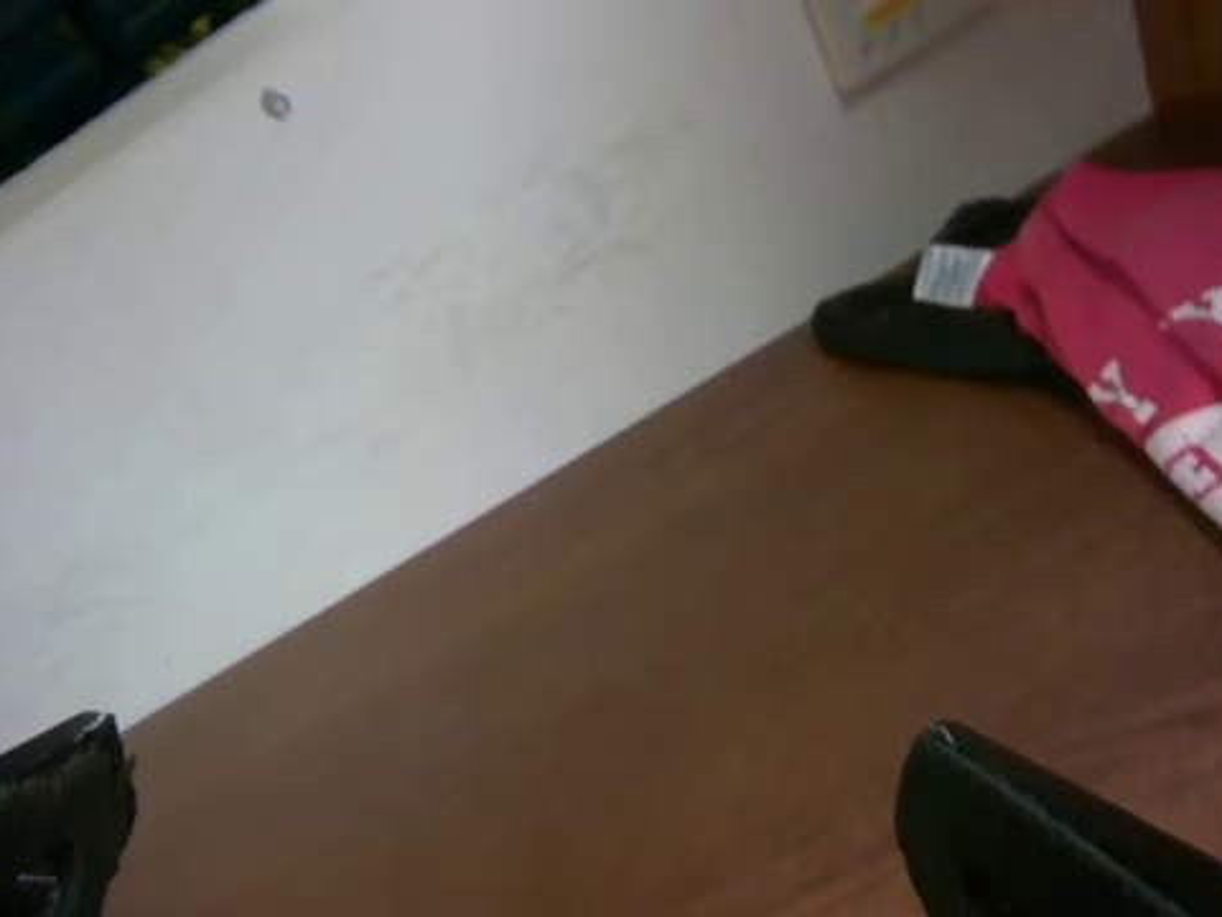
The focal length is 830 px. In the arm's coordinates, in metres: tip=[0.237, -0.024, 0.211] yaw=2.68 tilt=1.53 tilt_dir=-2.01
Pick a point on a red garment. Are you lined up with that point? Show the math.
Red garment: pixel (1164, 276)
Spot straight below the gripper: below the picture
Gap right in the picture ≈ 0.251 m
Gap up in the picture ≈ 0.321 m
Picture right, in the arm's axes = (cos(yaw), sin(yaw)) = (cos(2.68), sin(2.68)) = (-0.895, 0.445)
Picture up, in the arm's axes = (-sin(yaw), cos(yaw)) = (-0.445, -0.895)
Move = gap right * picture right + gap up * picture up = 0.251 * (-0.895, 0.445) + 0.321 * (-0.445, -0.895) = (-0.367, -0.176) m
Goal = tip + move = (0.237, -0.024) + (-0.367, -0.176) = (-0.130, -0.200) m
Distance to move = sqrt((-0.367)^2 + (-0.176)^2) = 0.407 m
Lined up (within 0.02 m)? 0.407 >= 0.02, so no
